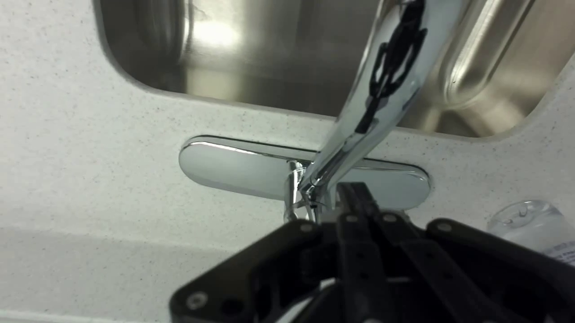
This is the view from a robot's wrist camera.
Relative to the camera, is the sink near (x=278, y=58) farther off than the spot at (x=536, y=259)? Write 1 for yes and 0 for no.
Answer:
1
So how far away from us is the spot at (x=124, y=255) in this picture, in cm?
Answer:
38.8
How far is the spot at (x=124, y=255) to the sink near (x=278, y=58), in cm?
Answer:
30.3
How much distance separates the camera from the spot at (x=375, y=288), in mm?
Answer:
83
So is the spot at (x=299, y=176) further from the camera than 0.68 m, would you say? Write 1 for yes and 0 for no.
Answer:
0
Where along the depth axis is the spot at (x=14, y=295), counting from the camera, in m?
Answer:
0.334
